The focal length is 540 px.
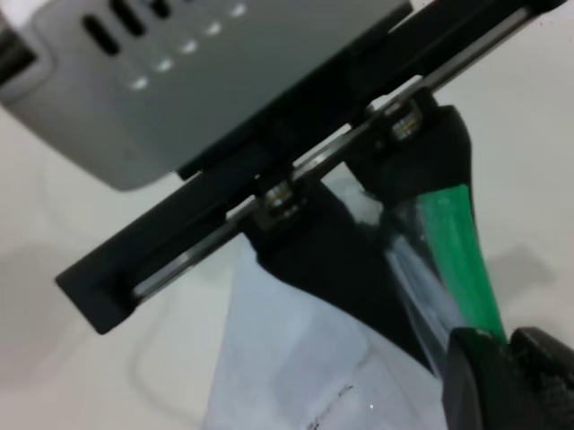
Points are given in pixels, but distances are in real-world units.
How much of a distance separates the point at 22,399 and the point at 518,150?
333mm

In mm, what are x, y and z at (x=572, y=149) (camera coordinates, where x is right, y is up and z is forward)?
(164, 40, 311)

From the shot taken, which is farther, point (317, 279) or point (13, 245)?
point (13, 245)

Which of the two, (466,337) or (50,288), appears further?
(50,288)

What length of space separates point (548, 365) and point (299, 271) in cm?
6.0

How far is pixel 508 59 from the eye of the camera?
357 mm

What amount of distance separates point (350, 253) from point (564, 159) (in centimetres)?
22.6

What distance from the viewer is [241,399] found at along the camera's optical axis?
0.288m

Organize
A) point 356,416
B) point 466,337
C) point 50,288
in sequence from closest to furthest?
point 466,337 → point 356,416 → point 50,288

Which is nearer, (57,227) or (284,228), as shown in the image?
(284,228)

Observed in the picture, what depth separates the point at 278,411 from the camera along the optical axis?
275mm

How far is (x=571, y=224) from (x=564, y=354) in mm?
202

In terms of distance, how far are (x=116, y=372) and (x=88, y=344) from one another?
0.030m

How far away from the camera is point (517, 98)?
1.116 ft

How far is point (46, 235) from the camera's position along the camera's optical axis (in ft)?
1.304

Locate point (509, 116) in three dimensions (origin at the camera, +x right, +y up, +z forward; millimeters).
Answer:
(139, 63, 335)

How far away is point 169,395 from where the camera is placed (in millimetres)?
308

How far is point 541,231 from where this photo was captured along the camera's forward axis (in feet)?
0.958

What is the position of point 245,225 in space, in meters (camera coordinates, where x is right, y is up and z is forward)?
(-0.009, -0.001, 0.137)

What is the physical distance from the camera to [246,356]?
300mm

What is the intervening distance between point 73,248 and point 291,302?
17.2cm

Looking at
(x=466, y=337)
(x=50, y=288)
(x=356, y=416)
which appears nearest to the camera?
(x=466, y=337)

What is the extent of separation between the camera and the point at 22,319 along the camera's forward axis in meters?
0.366
